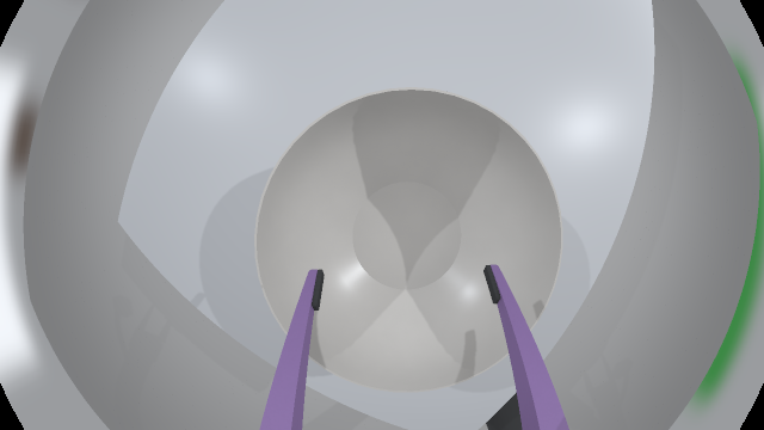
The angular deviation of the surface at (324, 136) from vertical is 11 deg.
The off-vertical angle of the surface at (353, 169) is 48 deg.
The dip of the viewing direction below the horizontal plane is 86 deg.
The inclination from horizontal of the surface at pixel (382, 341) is 55 deg.
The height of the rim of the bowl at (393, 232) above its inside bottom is 7.1 centimetres.
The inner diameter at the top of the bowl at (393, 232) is 17.2 centimetres.
